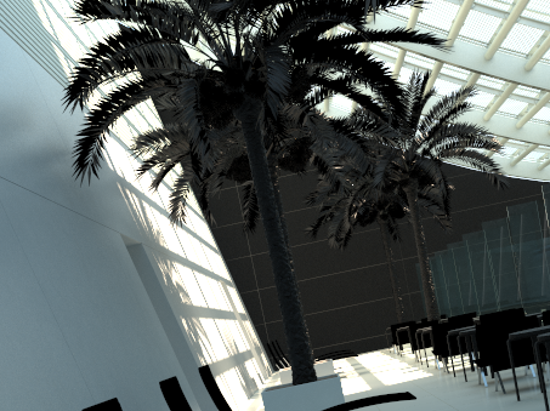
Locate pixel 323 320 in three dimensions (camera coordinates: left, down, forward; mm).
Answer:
(-1739, 4074, 38055)

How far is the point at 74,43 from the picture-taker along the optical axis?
2198 centimetres

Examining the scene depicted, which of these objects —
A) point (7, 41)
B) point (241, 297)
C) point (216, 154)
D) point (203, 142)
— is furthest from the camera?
point (241, 297)

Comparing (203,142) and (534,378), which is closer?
(203,142)

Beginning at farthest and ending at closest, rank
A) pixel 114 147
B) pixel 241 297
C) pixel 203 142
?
pixel 241 297, pixel 114 147, pixel 203 142

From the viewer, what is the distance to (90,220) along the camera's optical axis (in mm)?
13693

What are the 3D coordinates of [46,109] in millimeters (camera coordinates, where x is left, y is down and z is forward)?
(2968, -1193, 14447)

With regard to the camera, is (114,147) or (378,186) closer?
(114,147)

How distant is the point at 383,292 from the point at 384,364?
11.3m

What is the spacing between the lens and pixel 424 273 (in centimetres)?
2672

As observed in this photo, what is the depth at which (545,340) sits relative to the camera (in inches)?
412

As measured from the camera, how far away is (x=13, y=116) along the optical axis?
39.2 feet

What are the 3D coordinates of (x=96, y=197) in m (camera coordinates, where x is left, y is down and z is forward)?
(2.48, -0.09, 15.14)

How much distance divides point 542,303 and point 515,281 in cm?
289

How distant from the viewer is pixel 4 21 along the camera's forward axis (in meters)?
14.4

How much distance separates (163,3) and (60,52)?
436 centimetres

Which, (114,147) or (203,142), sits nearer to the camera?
(203,142)

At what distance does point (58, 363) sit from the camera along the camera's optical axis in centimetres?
868

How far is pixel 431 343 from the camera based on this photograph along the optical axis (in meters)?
24.9

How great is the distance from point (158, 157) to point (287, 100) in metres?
5.19

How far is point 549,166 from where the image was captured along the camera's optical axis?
37.8 m

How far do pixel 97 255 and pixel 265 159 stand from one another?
8.15 feet

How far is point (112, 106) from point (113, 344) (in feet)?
11.6
